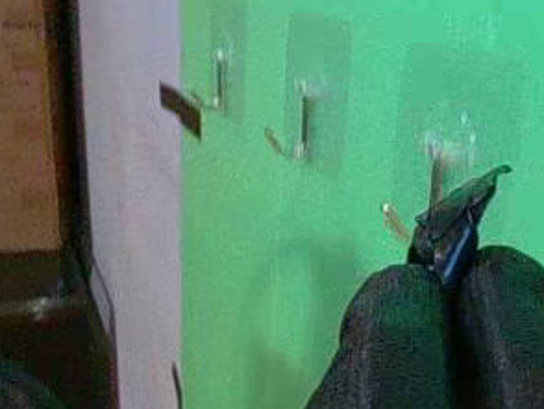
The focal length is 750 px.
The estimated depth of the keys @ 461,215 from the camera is 9.8 centimetres.
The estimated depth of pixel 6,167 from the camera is 89.9 centimetres.
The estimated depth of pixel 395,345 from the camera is 7.4 centimetres.
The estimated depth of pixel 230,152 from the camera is 37.8 centimetres.
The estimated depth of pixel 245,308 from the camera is 37.8 centimetres.
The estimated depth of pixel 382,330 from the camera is 7.7 centimetres.
